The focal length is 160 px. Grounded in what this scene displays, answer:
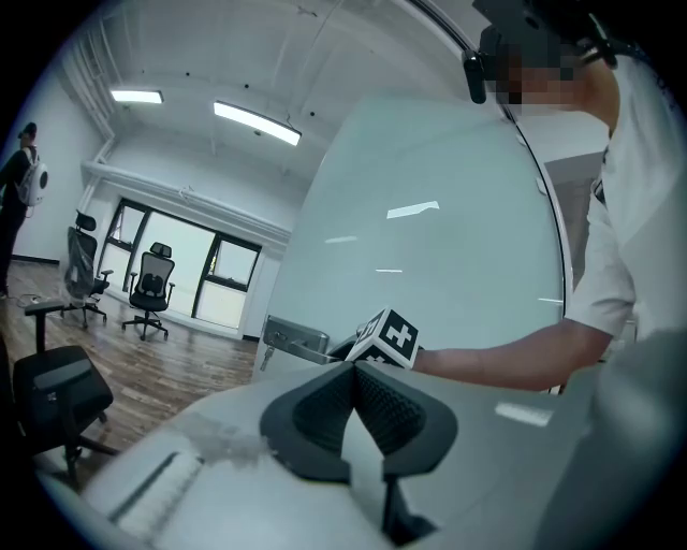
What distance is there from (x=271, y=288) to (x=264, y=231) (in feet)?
3.27

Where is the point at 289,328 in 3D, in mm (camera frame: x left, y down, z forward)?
(131, 119, 352)

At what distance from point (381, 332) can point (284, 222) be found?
2.95 meters

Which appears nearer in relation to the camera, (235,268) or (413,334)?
(413,334)

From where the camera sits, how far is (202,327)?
2.09m

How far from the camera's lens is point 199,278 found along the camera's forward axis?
7.249 feet

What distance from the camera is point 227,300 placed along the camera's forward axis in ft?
8.09

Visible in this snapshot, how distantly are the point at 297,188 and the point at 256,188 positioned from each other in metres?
0.78

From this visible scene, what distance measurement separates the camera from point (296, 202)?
2812 mm

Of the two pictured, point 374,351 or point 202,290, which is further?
point 202,290

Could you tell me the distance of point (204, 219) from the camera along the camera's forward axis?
2.17 meters

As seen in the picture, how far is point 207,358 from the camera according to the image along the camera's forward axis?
145.5cm

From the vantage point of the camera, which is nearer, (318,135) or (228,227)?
(318,135)

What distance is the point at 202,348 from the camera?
158.6 centimetres

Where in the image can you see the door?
(429, 268)

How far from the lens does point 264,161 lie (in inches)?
97.03

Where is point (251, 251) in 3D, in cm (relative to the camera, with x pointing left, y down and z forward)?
(172.8, -45.2, 270.1)

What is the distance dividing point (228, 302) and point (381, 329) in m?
3.16
